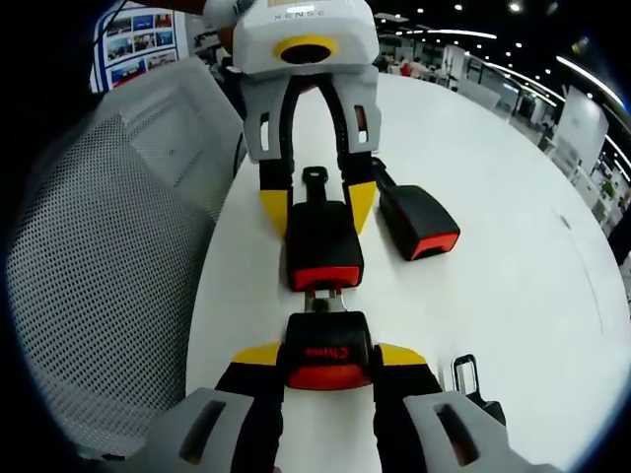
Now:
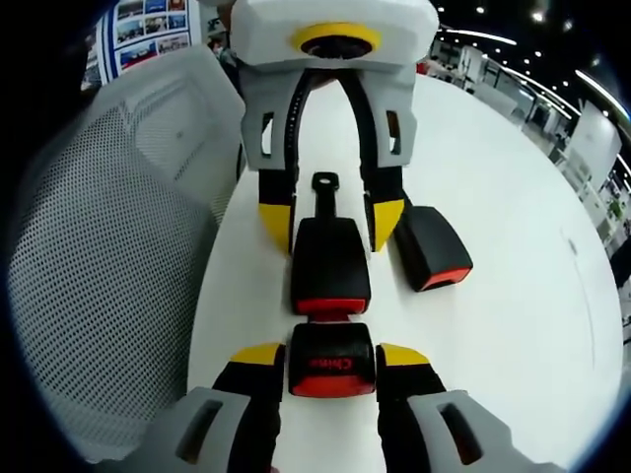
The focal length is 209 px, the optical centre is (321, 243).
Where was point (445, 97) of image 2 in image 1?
[428, 95]
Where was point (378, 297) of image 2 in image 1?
[370, 267]
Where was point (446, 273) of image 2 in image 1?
[434, 238]
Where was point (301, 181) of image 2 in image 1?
[295, 173]
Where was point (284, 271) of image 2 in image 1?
[279, 255]
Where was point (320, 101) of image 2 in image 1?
[312, 108]
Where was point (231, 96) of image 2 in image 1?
[224, 105]
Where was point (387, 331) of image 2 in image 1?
[384, 300]
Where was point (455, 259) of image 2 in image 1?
[441, 226]
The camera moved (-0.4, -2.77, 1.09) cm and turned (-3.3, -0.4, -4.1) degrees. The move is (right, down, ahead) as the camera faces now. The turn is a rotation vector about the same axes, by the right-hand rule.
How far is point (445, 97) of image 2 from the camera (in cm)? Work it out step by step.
In image 1: (428, 95)
Lens distortion: too large to triangulate
Depth ≈ 60.3 cm
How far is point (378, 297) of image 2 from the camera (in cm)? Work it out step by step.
In image 1: (370, 267)
Lens distortion: small
Corrected for the turn = (370, 267) rotated by (3.3, 0.4, 4.1) degrees = (370, 258)
Disparity in y = 258 - 297 = -39 px
Pixels from centre = 258 - 243 = 15 px
Depth = (focal length × move down - pixels from centre × move ahead) / disparity = (209 × (-2.77) - 15 × 1.09) / (-39) = (-578.93 - 16.35) / (-39) = -595.28 / (-39) = 15.3 cm
